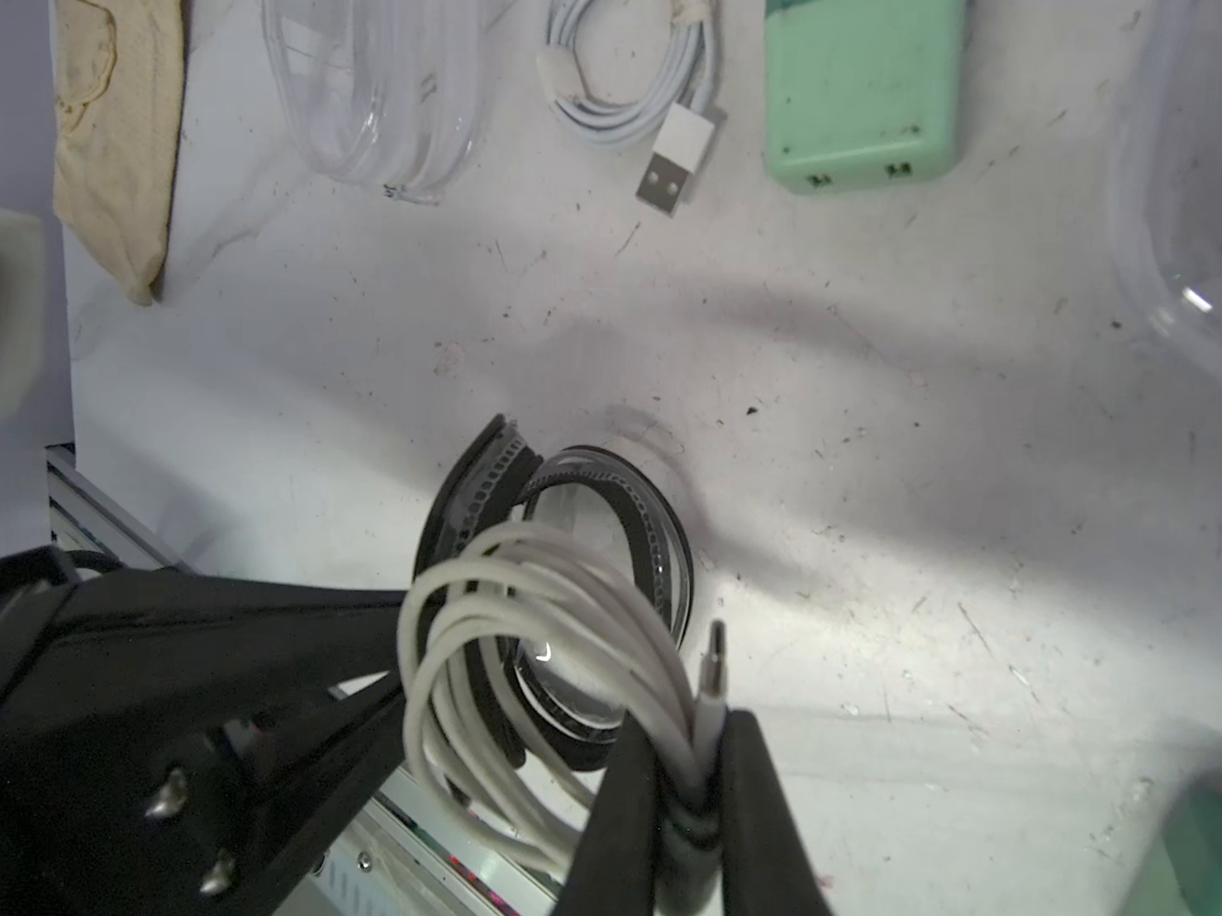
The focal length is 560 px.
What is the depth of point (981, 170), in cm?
13.1
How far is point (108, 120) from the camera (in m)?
0.327
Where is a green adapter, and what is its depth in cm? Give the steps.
Position in the image: (866, 10)
Edge pixels: (766, 70), (959, 70)
Size in pixels = 959 - 766 = 193 px
True size ~ 4.0 cm
Distance from the camera = focal length * true size / size in pixels = 560 * 4.0 / 193 = 11.6 cm
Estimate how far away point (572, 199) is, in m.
0.186
